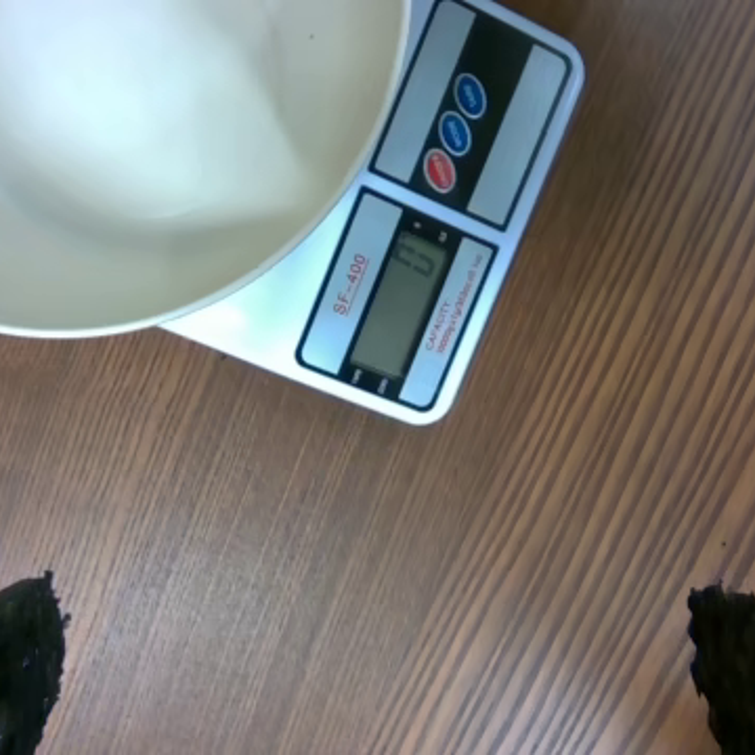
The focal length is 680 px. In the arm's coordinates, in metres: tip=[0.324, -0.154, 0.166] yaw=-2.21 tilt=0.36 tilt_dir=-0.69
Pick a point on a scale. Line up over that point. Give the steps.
Scale: pixel (361, 317)
Spot straight below the gripper: (383, 423)
Error right in the image ~ -0.009 m
Error up in the image ~ 0.042 m
Image right, in the arm's axes = (cos(yaw), sin(yaw)) = (cos(-2.21), sin(-2.21)) = (-0.597, -0.803)
Image up, in the arm's axes = (-sin(yaw), cos(yaw)) = (0.803, -0.597)
Move = error right * image right + error up * image up = -0.009 * (-0.597, -0.803) + 0.042 * (0.803, -0.597) = (0.039, -0.018) m
Target = tip + move = (0.324, -0.154) + (0.039, -0.018) = (0.363, -0.172) m
Distance to move = sqrt(0.039**2 + (-0.018)**2) = 0.043 m
Already lined up (within 0.02 m)? 0.043 >= 0.02, so no
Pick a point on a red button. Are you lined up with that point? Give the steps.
Red button: pixel (441, 170)
Spot straight below the gripper: (383, 423)
Error right in the image ~ 0.020 m
Error up in the image ~ 0.096 m
Image right, in the arm's axes = (cos(yaw), sin(yaw)) = (cos(-2.21), sin(-2.21)) = (-0.597, -0.803)
Image up, in the arm's axes = (-sin(yaw), cos(yaw)) = (0.803, -0.597)
Move = error right * image right + error up * image up = 0.020 * (-0.597, -0.803) + 0.096 * (0.803, -0.597) = (0.065, -0.073) m
Target = tip + move = (0.324, -0.154) + (0.065, -0.073) = (0.389, -0.227) m
Distance to move = sqrt(0.065**2 + (-0.073)**2) = 0.098 m
Lined up (within 0.02 m)? 0.098 >= 0.02, so no
